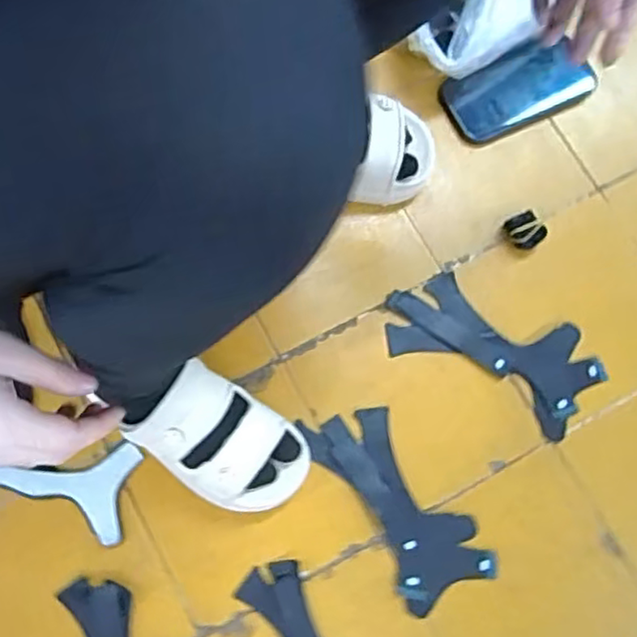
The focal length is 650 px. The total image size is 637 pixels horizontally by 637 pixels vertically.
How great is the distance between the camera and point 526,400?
70.7 centimetres

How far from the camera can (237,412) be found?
23.09 inches

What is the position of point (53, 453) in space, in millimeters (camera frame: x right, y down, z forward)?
(-143, 72, 321)

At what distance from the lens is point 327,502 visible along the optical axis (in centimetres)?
64.8

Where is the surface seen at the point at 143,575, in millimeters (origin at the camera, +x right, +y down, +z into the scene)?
(-173, 248, 596)

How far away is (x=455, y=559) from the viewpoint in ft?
2.146

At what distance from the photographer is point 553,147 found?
0.783 metres

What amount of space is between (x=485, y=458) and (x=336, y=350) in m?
0.180

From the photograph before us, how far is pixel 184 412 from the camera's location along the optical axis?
56.2 cm

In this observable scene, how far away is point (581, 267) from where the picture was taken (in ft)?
2.476

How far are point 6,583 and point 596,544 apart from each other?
572mm

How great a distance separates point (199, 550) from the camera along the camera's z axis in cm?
61.2

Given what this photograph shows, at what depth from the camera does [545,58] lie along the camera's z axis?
800 mm

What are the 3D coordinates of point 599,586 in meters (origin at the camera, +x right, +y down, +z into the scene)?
(0.257, 0.261, 0.683)

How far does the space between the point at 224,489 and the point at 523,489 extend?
0.993 ft
